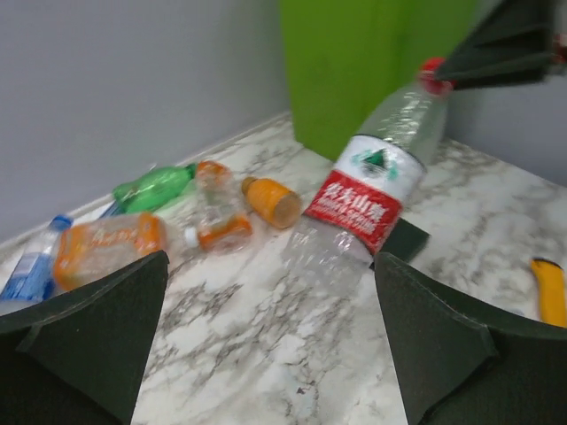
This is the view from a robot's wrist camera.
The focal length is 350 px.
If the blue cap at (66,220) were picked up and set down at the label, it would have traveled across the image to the right.
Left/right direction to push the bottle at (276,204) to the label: right.
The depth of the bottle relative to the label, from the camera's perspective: farther.
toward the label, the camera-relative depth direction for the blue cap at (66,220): closer
